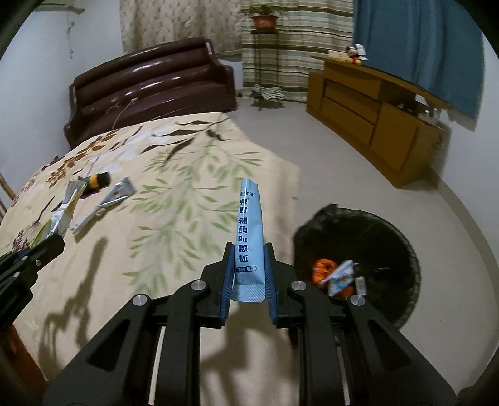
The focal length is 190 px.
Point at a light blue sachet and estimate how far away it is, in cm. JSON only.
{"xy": [248, 288], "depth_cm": 10.2}
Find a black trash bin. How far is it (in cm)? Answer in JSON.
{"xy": [338, 234], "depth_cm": 33.4}
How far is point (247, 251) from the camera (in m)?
0.114
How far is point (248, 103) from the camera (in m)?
2.193
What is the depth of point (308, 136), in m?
1.535
